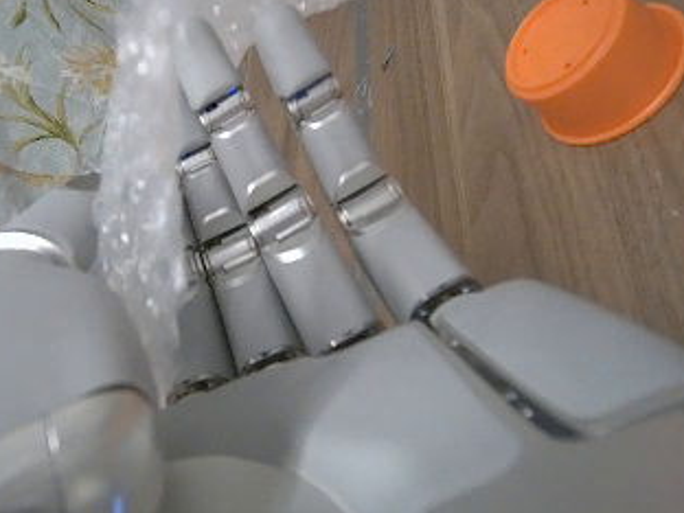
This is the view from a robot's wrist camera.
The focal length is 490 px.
Figure out the depth difference between pixel (417, 90) and the closer pixel (676, 66)
[A] 27.9 cm [B] 13.3 cm
=> [B] 13.3 cm
How far does pixel (448, 130) lie from the point of view of this shot?
[A] 18.7 cm [B] 10.8 cm [C] 32.4 cm
=> [C] 32.4 cm
Give me the depth of pixel (658, 23).
[A] 50.2 cm [B] 15.4 cm [C] 22.9 cm [D] 33.9 cm
=> [C] 22.9 cm
